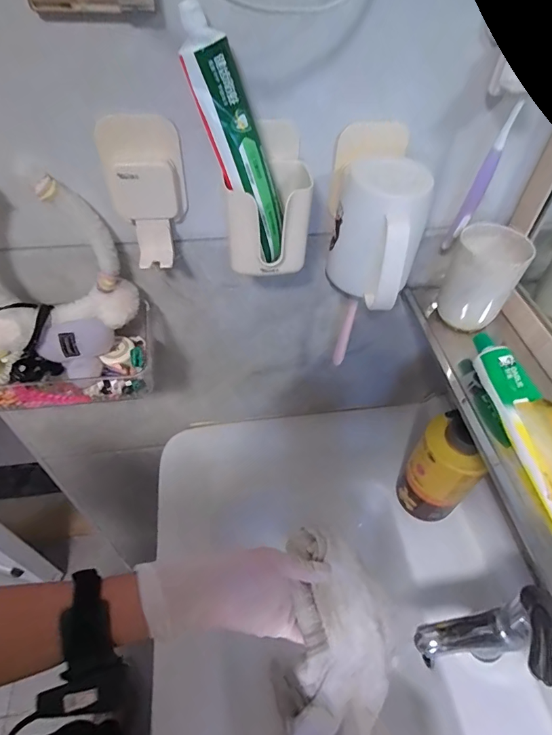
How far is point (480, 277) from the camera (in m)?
0.442
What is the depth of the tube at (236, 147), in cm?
35.2
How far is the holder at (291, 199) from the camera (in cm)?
39.3
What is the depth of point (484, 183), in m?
0.406
